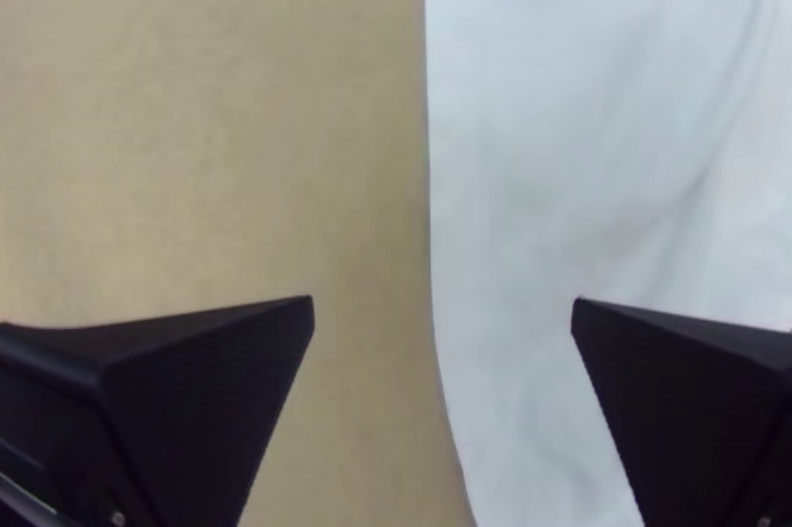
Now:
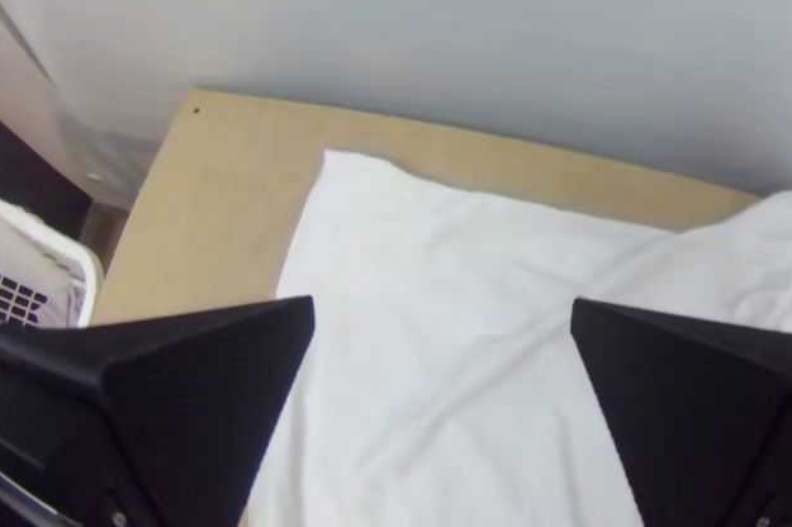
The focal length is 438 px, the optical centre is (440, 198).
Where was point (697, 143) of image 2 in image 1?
out of view
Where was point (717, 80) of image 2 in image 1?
out of view
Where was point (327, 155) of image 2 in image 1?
out of view
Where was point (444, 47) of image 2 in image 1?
out of view
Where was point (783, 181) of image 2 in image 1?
out of view
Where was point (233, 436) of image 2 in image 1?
on the gripper
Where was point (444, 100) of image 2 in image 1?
out of view
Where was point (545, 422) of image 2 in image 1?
out of view
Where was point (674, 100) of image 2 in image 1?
out of view
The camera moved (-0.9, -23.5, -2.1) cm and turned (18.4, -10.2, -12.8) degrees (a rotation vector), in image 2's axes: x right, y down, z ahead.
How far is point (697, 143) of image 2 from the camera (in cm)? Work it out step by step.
Match in image 1: out of view, so can't triangulate
Depth ≈ 37.5 cm
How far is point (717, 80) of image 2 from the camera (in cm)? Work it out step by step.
Match in image 1: out of view, so can't triangulate
Depth ≈ 30.5 cm
